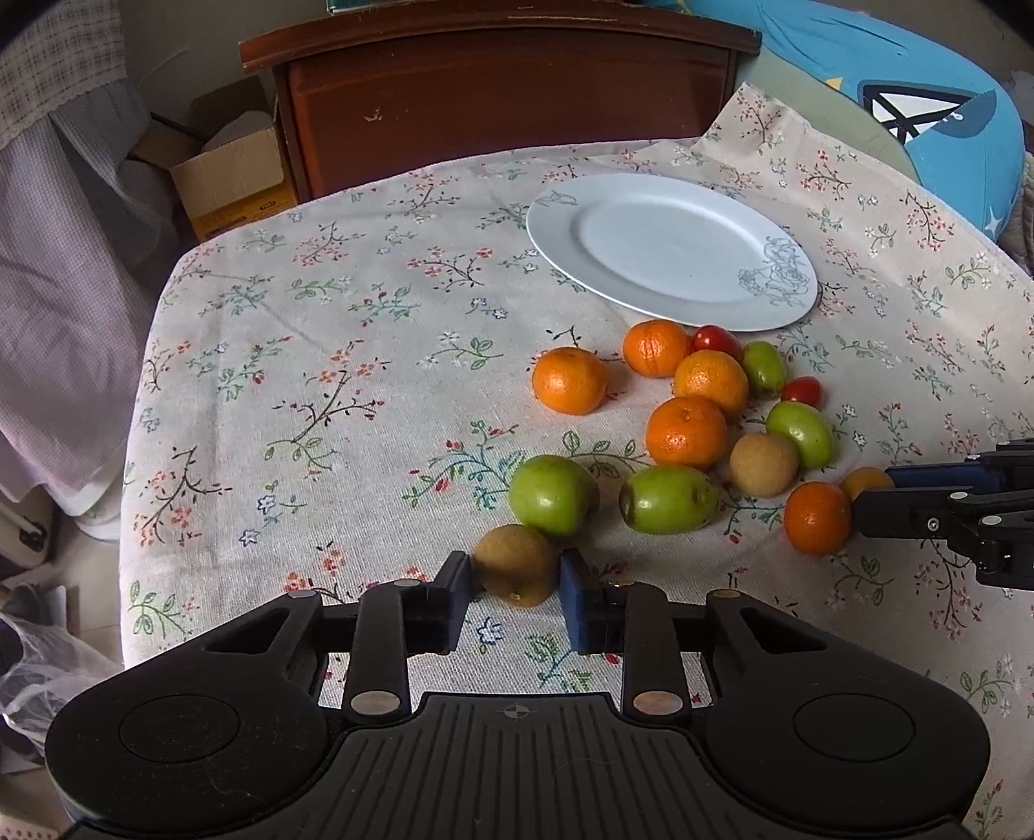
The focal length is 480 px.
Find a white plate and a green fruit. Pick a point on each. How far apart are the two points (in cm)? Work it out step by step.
White plate: at (669, 249), depth: about 30.0 cm
Green fruit: at (673, 497), depth: about 16.1 cm
Difference in the image plane: about 16.1 cm
Depth difference = 30.0 - 16.1 = 13.9 cm
Total distance = sqrt(difference in the image plane^2 + depth difference^2) = sqrt(16.1^2 + 13.9^2) = 21.3 cm
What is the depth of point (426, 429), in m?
0.211
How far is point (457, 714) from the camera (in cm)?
5.9
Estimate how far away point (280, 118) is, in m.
0.291
